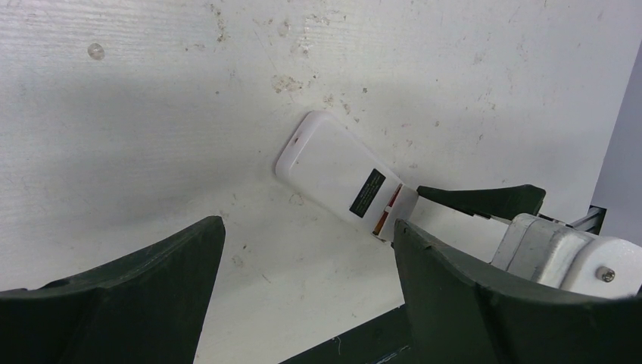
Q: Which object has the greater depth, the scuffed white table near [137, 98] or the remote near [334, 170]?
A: Looks like the remote.
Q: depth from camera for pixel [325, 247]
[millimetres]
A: Estimated at 268 millimetres.
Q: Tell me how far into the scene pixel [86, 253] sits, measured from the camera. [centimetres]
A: Roughly 17.3 centimetres from the viewpoint.
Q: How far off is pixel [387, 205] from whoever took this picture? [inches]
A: Roughly 10.6 inches.
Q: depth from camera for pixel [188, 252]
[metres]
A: Its depth is about 0.109 metres.
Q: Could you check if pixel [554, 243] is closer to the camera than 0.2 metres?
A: Yes.
